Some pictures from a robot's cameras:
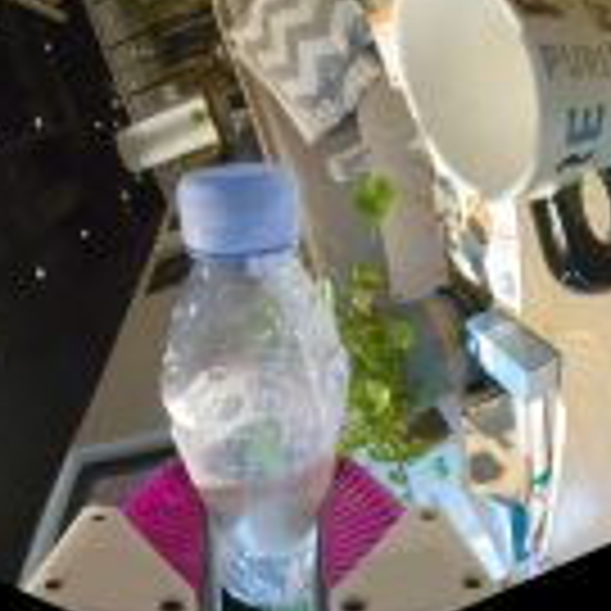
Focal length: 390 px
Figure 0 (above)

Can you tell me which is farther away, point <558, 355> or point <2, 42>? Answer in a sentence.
Depth comparison of point <558, 355> and point <2, 42>: the farther is point <2, 42>.
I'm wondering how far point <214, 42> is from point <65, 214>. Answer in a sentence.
Between point <65, 214> and point <214, 42>, the distance is 3.40 m.
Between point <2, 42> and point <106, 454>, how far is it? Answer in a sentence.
In the real scene, point <106, 454> and point <2, 42> are separated by 4.35 m, point to point.
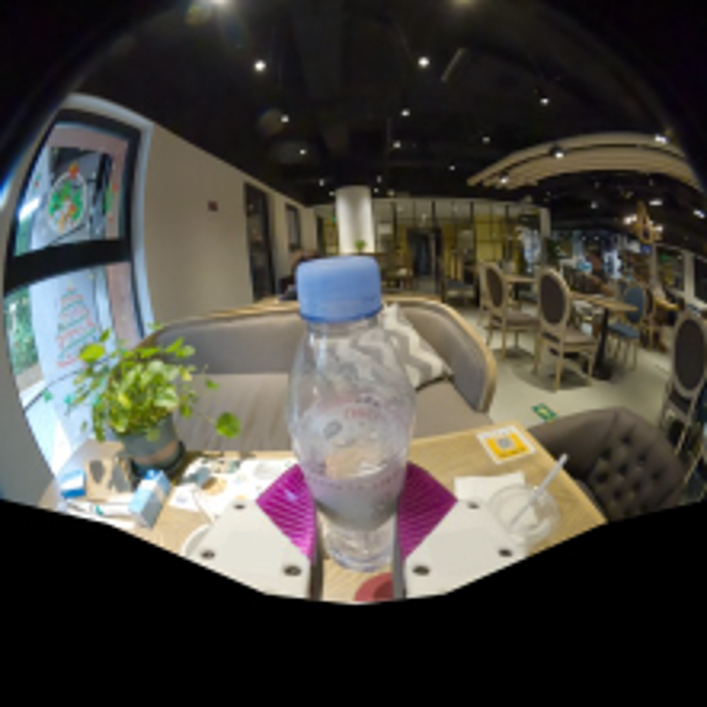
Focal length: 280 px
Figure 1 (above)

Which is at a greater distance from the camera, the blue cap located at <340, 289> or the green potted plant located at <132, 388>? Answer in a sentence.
Of the blue cap located at <340, 289> and the green potted plant located at <132, 388>, the more distant from the viewpoint is the green potted plant.
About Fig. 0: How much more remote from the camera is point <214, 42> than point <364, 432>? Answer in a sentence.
Point <214, 42> sits deeper in the scene than point <364, 432>, by 4.38 m.
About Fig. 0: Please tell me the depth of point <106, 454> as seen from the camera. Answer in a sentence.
Seen from the camera, point <106, 454> lies at a depth of 1.90 m.
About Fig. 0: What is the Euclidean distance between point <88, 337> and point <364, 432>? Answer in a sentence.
The estimated distance from point <364, 432> to point <88, 337> is 3.27 m.
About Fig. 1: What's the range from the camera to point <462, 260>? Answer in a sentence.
Point <462, 260> lies at roughly 5.84 m from the camera.
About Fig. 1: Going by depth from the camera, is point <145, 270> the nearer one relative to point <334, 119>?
yep
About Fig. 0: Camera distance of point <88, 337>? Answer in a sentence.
Point <88, 337> sits 3.06 m from the camera.
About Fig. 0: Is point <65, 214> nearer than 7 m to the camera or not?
yep
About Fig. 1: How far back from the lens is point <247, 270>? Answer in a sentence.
The scene depth at point <247, 270> is 3.24 m.
